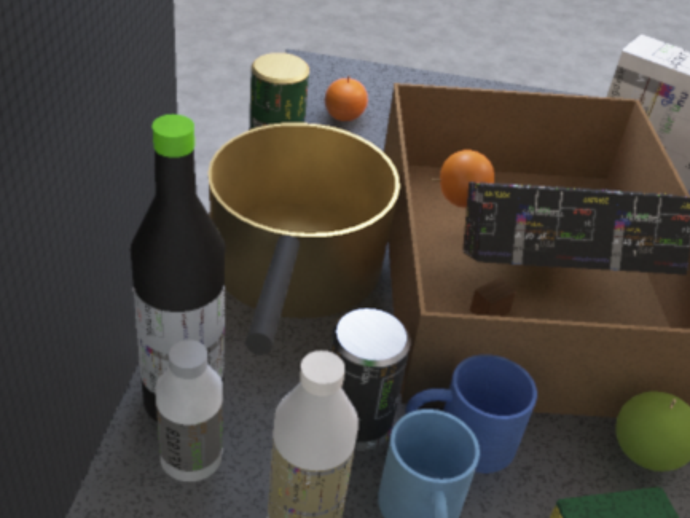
* **the pot seen at (301, 200) minus the mug seen at (431, 456) depth:** 28 centimeters
* **estimated 3D distance, the mug seen at (431, 456) to the box seen at (579, 228):** 27 centimeters
* **farther of the box seen at (579, 228) and point (337, 118):** point (337, 118)
* **farthest of point (510, 161) and point (413, 330):** point (510, 161)
